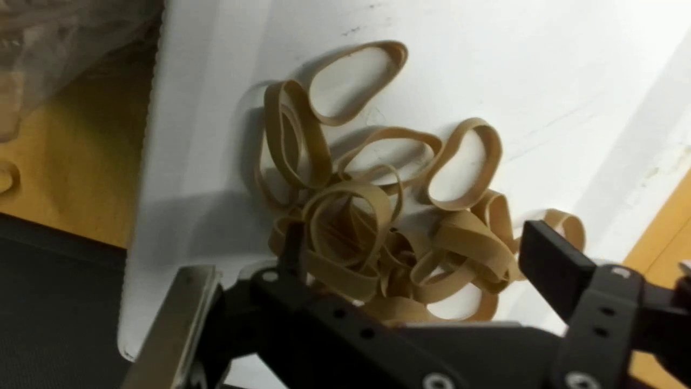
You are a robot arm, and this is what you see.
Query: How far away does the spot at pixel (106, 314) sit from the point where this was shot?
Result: I'd say 37.1 cm.
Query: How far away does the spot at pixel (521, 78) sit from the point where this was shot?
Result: I'd say 19.3 cm.
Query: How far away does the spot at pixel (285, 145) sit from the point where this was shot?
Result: I'd say 19.3 cm.
